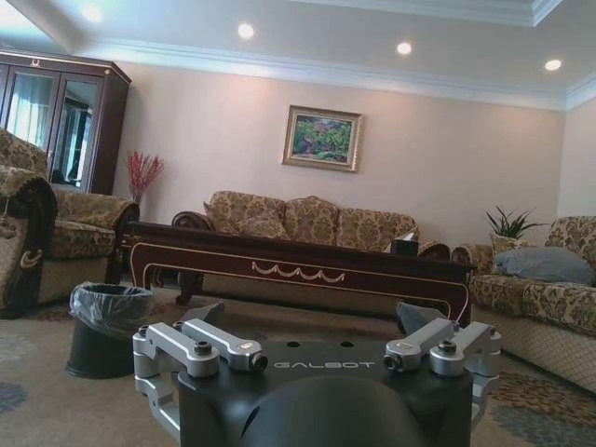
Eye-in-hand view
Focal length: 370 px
What's the 3D distance point 492,98 to point 561,157? 3.2 feet
How far away from the viewer does point 233,220 sit? 11.7 feet
Which of point 47,340 and point 37,75 is the camera farther from? point 37,75
Of point 561,157 and point 563,33, which has the smaller depth? point 563,33
Depth of point 492,98 from the viewer? 13.0 feet
I want to know how far point 233,220 is from point 47,340. 7.3 feet
